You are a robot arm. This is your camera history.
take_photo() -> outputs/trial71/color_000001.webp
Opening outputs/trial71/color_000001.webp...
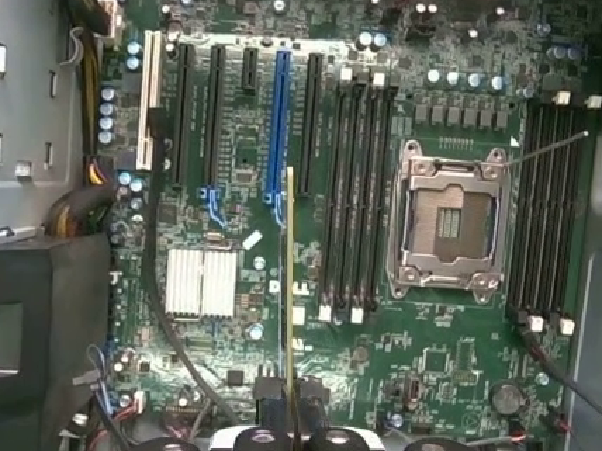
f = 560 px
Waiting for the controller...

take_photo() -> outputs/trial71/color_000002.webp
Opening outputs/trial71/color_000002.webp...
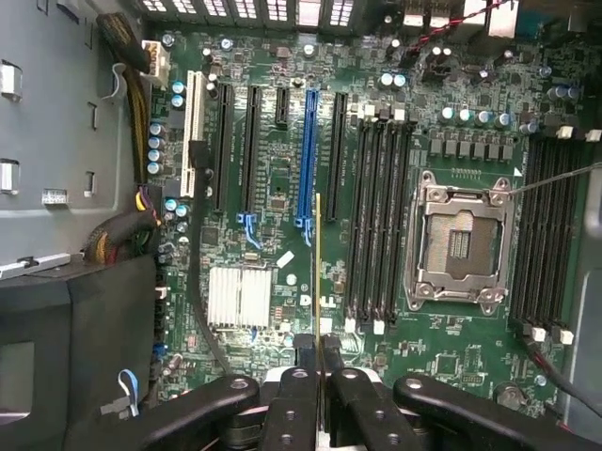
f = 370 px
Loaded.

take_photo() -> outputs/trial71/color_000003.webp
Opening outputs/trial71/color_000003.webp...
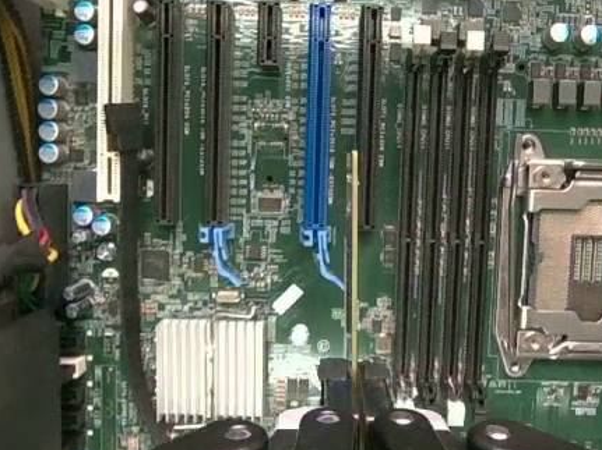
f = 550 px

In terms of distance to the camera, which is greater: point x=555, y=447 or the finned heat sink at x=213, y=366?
The more distant is the finned heat sink at x=213, y=366.

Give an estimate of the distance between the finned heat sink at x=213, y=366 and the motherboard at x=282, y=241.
They're about 6.0 centimeters apart.

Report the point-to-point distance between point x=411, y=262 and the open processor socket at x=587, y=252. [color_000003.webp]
Just about 7.5 centimeters.

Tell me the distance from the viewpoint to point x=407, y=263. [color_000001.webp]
36.6 centimeters, roughly.

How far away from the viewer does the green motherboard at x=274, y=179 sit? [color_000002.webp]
Approximately 27.0 centimeters.

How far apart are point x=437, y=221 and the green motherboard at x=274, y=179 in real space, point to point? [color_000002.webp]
Best guess: 12.3 centimeters.

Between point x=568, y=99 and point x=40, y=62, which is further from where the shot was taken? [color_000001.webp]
point x=568, y=99

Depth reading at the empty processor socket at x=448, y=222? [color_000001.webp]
I'd say 36.8 centimeters.

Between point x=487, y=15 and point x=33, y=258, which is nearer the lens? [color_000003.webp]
Pretty sure it's point x=33, y=258.

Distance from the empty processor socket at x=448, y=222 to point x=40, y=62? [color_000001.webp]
Best guess: 26.0 centimeters.

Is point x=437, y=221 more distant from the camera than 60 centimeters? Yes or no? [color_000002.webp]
no

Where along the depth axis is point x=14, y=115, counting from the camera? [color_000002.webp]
I'd estimate 15.2 centimeters.

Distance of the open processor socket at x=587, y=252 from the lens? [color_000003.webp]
The camera is 22.6 centimeters from the open processor socket at x=587, y=252.

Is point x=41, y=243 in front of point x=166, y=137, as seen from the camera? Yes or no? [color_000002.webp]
yes

